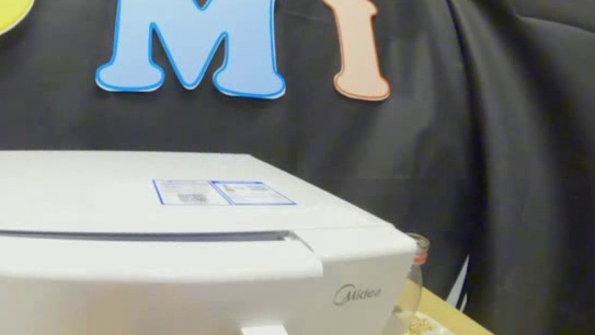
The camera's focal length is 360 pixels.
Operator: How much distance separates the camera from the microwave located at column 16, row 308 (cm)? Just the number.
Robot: 9.5
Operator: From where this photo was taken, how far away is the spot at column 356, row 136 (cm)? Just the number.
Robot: 78.9
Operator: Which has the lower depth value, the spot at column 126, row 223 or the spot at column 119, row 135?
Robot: spot at column 126, row 223
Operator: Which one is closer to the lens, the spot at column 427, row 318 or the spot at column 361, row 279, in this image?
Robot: spot at column 361, row 279
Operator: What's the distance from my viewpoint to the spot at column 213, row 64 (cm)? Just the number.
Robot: 62.5
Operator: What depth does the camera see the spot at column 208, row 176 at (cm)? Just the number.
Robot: 28.0
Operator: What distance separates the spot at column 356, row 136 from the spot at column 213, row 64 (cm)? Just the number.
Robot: 35.8
